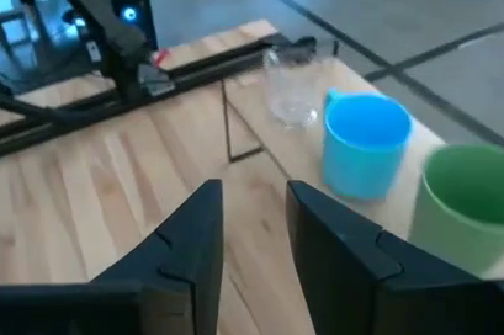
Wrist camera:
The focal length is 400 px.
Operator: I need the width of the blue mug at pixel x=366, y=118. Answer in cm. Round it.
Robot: It's about 7 centimetres across.
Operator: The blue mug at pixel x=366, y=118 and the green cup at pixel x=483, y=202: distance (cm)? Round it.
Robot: ~14 centimetres
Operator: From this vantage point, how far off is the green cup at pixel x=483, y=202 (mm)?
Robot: It's 339 millimetres away.
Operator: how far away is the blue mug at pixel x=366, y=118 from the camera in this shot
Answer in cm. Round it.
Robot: It's 44 centimetres away.
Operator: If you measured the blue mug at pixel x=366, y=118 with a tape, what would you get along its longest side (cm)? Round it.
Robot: I make the blue mug at pixel x=366, y=118 about 11 centimetres.
